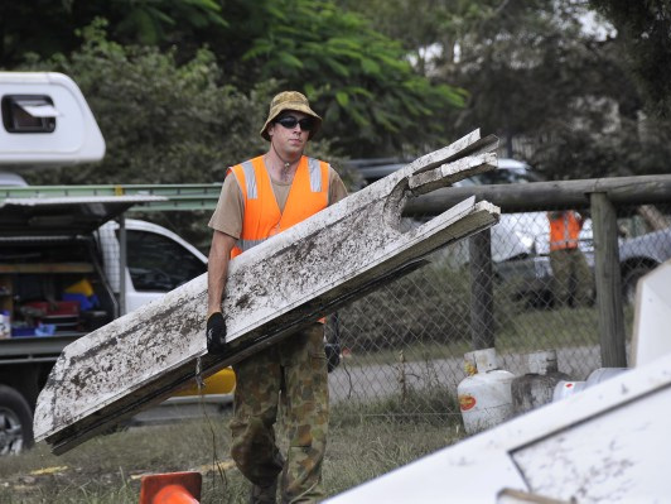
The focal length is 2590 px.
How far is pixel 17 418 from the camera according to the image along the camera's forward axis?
770 inches

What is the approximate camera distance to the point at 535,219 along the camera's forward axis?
606 inches

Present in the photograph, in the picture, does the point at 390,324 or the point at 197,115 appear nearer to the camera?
the point at 390,324

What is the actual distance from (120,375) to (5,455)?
7.96 m

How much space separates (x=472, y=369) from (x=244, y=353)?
134 inches

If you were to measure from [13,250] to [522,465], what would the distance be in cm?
1452

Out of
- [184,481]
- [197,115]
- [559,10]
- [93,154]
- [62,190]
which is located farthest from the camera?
[559,10]

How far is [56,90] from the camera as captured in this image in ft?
77.2

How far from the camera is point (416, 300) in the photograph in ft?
51.6

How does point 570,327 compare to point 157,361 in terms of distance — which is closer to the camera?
point 157,361

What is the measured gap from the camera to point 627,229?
15.5 m

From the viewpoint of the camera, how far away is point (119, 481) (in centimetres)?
1454

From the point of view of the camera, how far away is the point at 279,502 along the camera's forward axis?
12.1 meters

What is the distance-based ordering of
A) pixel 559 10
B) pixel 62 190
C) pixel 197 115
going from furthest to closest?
1. pixel 559 10
2. pixel 197 115
3. pixel 62 190

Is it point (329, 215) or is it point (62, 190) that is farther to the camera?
point (62, 190)

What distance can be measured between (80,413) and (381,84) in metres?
27.2

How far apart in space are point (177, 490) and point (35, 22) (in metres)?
28.0

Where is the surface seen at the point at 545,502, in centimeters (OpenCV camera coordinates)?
(51, 61, 633)

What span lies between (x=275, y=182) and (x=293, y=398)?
3.22 feet

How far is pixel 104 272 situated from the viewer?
21.1 metres

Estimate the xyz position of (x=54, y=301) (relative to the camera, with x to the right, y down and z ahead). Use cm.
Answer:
(-225, 39, 2075)

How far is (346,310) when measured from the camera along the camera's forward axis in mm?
15828

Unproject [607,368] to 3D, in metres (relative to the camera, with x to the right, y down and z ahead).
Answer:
(1.34, 0.57, 12.80)
